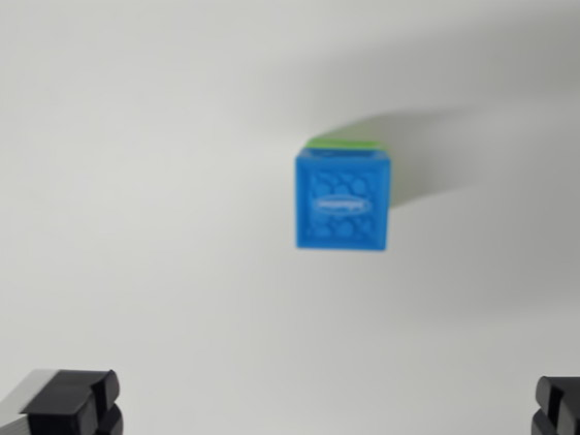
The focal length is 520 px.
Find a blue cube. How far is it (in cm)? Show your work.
Pixel: (343, 183)
Edge pixels: (297, 196), (388, 199)
Size in pixels = √((388 - 297)² + (199 - 196)²) = 91 px
Physical size ≈ 5.2 cm
Depth = focal length · physical size / size in pixels = 520 · 5.2 / 91 = 29.7 cm
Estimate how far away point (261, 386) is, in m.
0.454
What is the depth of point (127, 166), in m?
0.403
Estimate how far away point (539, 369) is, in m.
0.444
